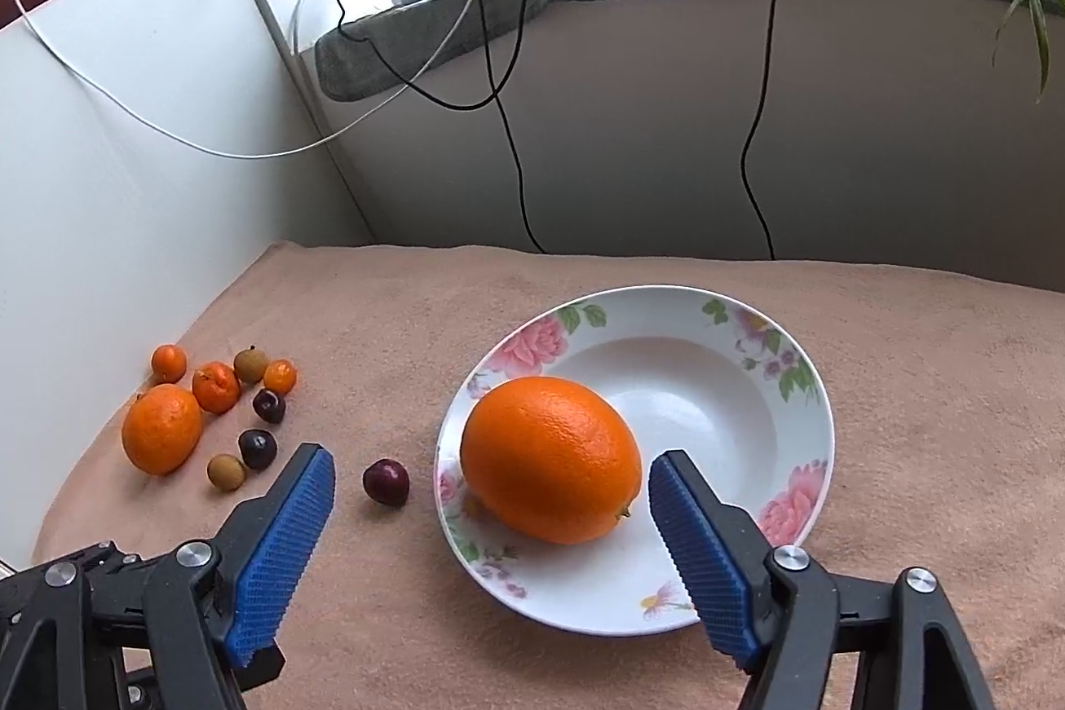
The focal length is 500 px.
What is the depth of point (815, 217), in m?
0.374
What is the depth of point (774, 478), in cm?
17.8
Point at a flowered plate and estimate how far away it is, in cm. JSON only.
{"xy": [704, 376], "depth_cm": 23.5}
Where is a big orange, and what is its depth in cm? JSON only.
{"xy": [550, 456], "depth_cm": 17.6}
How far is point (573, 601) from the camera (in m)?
0.167
